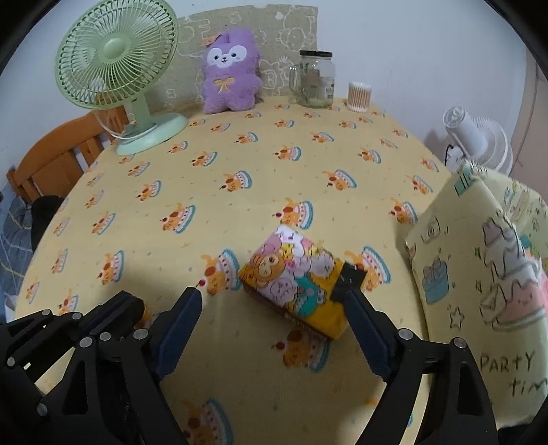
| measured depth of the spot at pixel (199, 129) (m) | 0.356 |
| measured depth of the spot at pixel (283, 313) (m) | 0.126 |
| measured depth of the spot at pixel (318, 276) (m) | 0.127 |
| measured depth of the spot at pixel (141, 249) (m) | 0.177 |
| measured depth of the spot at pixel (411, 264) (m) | 0.150 |
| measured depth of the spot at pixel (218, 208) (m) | 0.207 |
